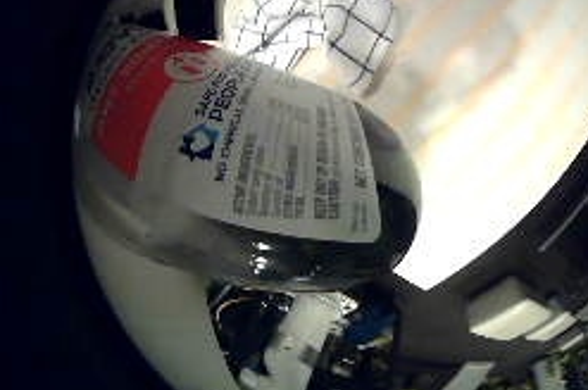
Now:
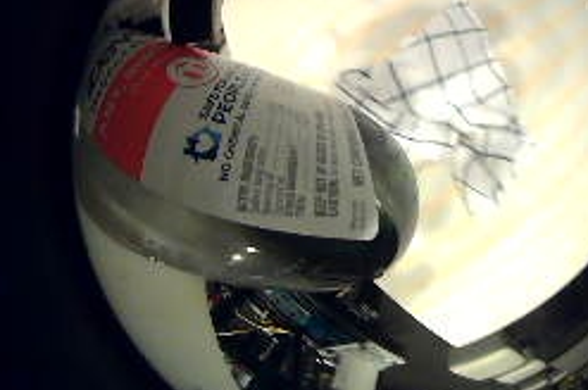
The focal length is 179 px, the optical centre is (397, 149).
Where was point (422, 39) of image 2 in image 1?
out of view
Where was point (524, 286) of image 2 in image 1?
[470, 186]
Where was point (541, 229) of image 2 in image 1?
[456, 97]
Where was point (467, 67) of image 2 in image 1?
out of view
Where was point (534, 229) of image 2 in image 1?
[444, 98]
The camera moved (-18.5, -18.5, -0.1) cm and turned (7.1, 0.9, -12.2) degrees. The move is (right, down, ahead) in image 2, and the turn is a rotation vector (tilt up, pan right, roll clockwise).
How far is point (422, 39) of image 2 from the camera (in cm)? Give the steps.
Match in image 1: out of view, so can't triangulate
Depth ≈ 21.1 cm
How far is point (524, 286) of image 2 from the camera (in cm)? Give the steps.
Match in image 1: (470, 186)
Lens distortion: too large to triangulate
Depth ≈ 27.8 cm
